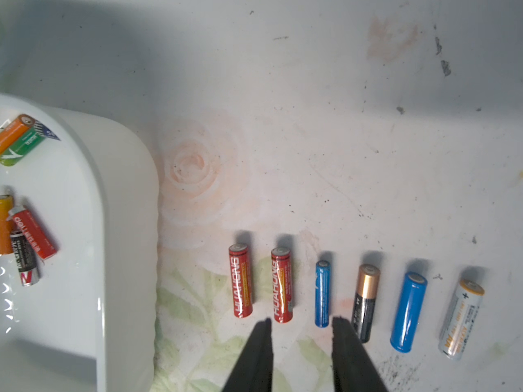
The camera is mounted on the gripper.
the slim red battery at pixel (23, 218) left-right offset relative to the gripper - 206 mm to the left
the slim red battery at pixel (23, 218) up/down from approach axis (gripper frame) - 35 mm down
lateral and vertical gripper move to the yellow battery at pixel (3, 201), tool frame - 221 mm to the left; 24 mm down
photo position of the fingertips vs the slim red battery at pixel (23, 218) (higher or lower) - lower
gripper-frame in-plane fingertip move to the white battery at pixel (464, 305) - 107 mm to the right; 60 mm down
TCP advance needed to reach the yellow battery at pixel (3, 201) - 112 mm
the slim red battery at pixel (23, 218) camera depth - 208 mm
